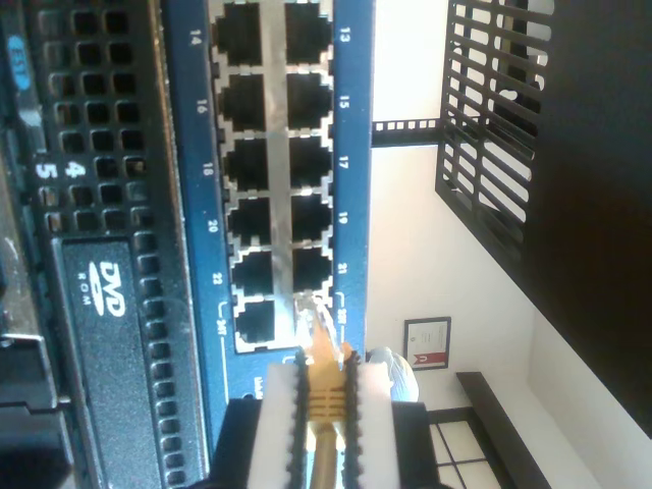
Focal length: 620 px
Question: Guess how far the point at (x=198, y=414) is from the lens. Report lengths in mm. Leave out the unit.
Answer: 157

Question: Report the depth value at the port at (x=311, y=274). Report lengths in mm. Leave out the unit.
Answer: 157

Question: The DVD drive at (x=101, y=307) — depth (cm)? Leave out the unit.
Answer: 13.9

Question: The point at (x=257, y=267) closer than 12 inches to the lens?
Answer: yes

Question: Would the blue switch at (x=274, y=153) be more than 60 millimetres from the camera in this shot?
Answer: yes

